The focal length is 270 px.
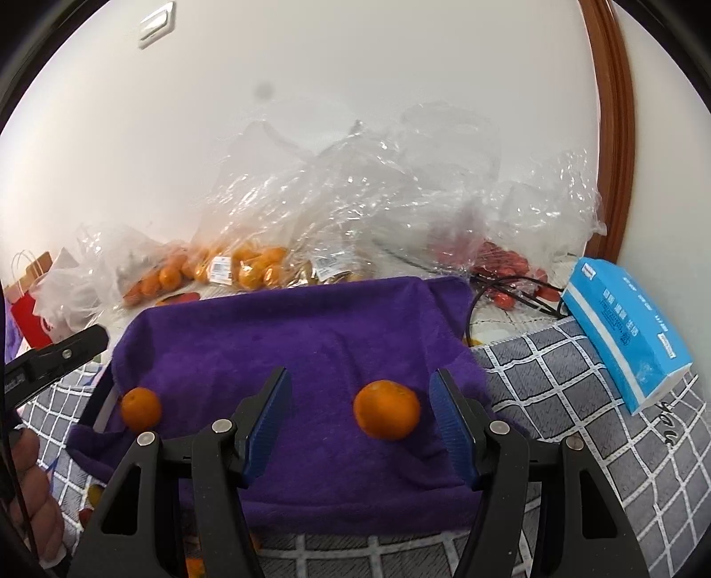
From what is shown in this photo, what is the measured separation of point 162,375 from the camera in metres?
0.217

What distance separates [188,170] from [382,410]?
461 mm

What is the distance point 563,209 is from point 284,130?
1.333ft

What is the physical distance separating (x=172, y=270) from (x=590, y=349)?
0.556 metres

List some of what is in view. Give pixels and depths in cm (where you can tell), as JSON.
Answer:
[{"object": "grey checked cloth", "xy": [577, 400], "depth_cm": 15.6}, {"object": "blue tissue pack", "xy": [626, 329]}]

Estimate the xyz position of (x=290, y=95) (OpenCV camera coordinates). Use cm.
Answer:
(-10.0, -29.6, 29.8)

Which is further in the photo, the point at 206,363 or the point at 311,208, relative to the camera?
the point at 311,208

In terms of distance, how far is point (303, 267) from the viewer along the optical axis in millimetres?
315

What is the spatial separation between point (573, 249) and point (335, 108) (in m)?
0.424

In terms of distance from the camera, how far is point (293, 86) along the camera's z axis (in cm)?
29.0

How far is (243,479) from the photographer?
2.28 inches

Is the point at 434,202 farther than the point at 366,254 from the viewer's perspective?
No

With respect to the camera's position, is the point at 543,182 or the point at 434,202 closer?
the point at 434,202

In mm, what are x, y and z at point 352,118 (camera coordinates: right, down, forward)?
(-12, -260, 321)

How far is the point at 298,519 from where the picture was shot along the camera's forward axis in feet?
0.330

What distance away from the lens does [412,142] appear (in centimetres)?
17.7

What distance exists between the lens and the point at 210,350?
0.245m

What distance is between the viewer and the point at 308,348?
9.51 inches
